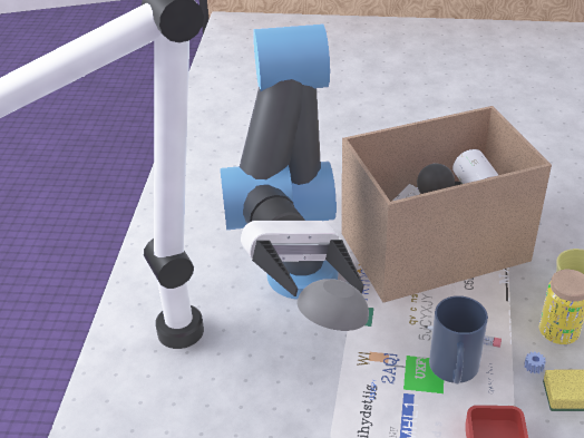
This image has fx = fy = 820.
I want the one farther from the camera, the ball at (435, 178) or the bowl at (333, 304). The farther one is the ball.
What is the distance between the camera and the jar at (565, 307)? Round it. About 1.3 metres from the camera.
Quick one: depth of the sponge at (577, 390)? Round it. That's 1.2 metres.
Measure the sponge at (577, 390) to the ball at (435, 178), straight line. Round it. roughly 0.4 metres
distance camera pixel (292, 266)
Round it. Roughly 1.4 metres.
Give me the depth of pixel (500, 424). Round it. That's 1.2 metres.
How far into the scene is pixel (485, 151), counting from the camera? Round it. Pixel (485, 151) sits about 1.6 metres away.
